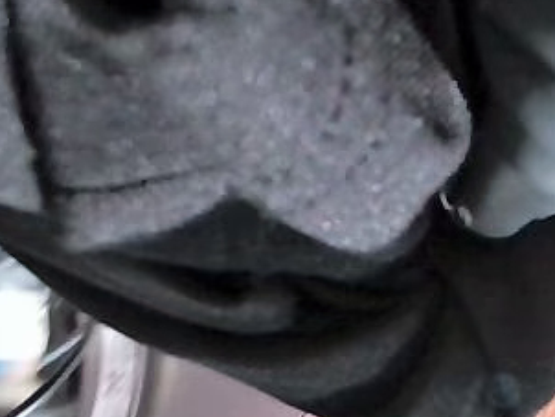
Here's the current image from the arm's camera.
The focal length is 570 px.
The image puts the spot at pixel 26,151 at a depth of 7 centimetres.
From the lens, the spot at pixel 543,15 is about 6 centimetres away.
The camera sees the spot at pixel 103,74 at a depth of 7 centimetres.
